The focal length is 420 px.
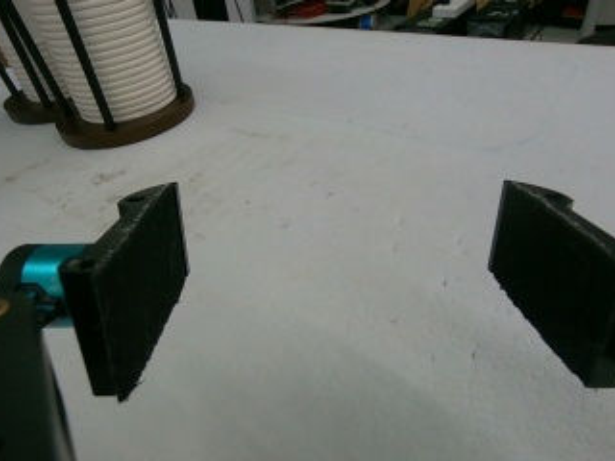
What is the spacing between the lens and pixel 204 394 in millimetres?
139

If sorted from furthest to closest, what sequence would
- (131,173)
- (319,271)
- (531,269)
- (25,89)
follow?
(25,89)
(131,173)
(319,271)
(531,269)

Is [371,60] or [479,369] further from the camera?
[371,60]

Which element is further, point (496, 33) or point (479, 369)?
point (496, 33)

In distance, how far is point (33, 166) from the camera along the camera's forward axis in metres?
0.292

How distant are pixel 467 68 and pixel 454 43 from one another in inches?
2.63

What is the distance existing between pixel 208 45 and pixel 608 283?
19.62 inches

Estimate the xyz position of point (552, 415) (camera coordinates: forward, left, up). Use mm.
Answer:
(121, -71, -54)

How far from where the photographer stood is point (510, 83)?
301mm

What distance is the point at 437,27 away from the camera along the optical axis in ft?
4.698

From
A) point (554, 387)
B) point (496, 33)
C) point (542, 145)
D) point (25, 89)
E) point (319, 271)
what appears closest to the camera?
point (554, 387)

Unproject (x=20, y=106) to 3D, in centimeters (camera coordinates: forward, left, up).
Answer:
(36.4, 25.3, 10.9)

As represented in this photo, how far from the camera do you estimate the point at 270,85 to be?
0.357m

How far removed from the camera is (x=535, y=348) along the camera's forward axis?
138mm

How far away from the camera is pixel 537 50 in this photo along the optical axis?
34.6cm

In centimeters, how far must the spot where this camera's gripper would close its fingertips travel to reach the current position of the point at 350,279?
6.2

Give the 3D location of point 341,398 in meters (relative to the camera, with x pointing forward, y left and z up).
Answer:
(0.133, -0.011, -0.053)

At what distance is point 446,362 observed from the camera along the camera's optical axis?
0.138 m

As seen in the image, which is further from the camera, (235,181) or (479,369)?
(235,181)

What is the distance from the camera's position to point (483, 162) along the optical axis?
0.227 m

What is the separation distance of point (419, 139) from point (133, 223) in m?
0.206

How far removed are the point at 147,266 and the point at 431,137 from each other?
21.0 centimetres

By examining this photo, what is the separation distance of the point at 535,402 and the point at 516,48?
0.328 m

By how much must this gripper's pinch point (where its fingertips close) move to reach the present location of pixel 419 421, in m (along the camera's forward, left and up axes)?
(0.012, -0.025, -0.051)

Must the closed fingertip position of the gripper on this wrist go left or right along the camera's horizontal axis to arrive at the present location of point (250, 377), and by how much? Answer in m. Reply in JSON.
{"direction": "left", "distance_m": 0.027}

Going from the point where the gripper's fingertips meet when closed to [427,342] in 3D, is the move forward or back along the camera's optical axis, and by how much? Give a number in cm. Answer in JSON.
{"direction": "forward", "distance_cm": 3.2}

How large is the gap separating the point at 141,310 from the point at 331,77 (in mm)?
313
